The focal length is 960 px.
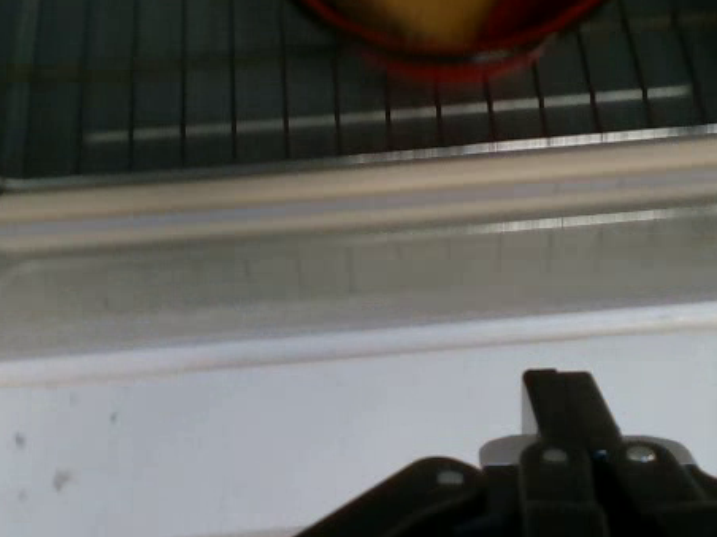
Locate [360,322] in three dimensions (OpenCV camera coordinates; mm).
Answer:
(1, 24, 431)

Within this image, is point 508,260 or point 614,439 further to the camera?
point 508,260

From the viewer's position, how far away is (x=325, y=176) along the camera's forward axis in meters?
0.438

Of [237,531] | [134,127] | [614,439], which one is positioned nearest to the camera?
[614,439]

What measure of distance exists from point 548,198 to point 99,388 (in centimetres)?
22.0

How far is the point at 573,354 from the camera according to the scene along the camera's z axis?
16.44 inches

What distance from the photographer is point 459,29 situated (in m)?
0.463

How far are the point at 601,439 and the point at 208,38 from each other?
1.350ft

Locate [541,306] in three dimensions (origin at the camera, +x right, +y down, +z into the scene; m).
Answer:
(0.082, 0.017, 0.429)

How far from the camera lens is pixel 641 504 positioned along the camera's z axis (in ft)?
0.397

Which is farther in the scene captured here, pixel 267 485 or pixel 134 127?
pixel 134 127

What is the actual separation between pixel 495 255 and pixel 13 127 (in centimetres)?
23.9

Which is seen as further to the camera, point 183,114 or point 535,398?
point 183,114

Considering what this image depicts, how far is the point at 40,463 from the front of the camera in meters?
0.410

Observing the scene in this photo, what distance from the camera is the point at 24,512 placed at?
15.80 inches

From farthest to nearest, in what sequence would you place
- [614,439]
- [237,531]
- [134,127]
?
[134,127], [237,531], [614,439]

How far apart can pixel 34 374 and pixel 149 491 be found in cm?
7.7

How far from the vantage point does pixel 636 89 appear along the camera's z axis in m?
0.476

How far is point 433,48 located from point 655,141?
0.369 ft

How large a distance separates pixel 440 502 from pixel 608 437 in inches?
1.25

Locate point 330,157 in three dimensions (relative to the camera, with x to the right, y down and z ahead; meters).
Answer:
(-0.014, -0.055, 0.470)

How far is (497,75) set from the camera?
48.4cm

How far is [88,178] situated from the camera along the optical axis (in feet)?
1.427
